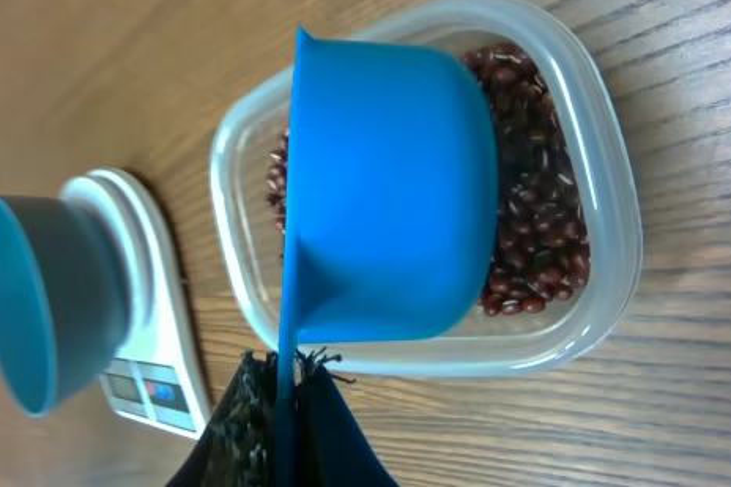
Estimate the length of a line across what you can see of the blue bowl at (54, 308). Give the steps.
Physical size ~ 14.1 cm
Edges: (29, 197), (73, 393)
Size in the image = sqrt((73 - 29)**2 + (393 - 197)**2) = 201 px
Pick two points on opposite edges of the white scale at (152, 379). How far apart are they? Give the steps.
Physical size ~ 21.9 cm
Edges: (106, 169), (163, 429)
Size in the image = sqrt((163 - 106)**2 + (429 - 169)**2) = 266 px
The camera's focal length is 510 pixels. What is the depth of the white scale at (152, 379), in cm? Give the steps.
Distance = focal length * physical size / size in the image = 510 * 21.9 / 266 = 42.0 cm
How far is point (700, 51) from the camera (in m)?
0.166
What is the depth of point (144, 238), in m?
0.379
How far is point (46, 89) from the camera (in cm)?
53.5
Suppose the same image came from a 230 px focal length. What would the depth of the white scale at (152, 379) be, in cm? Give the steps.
Distance = focal length * physical size / size in the image = 230 * 21.9 / 266 = 18.9 cm
